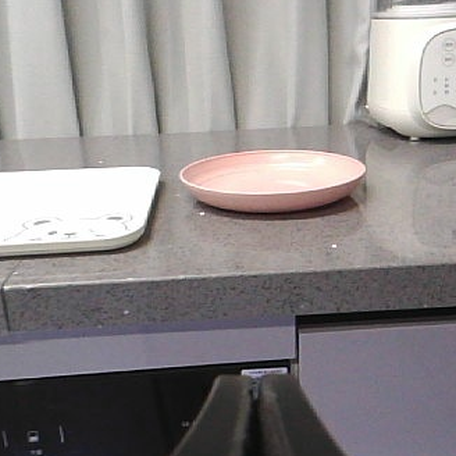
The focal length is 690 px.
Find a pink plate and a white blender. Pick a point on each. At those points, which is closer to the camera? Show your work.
Pink plate: at (259, 181), depth ≈ 78.2 cm
White blender: at (446, 46), depth ≈ 91.4 cm
Comparison: 78.2 < 91.4
Answer: pink plate
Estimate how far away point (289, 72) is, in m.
1.12
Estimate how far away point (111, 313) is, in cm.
54.7
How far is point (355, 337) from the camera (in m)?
0.58
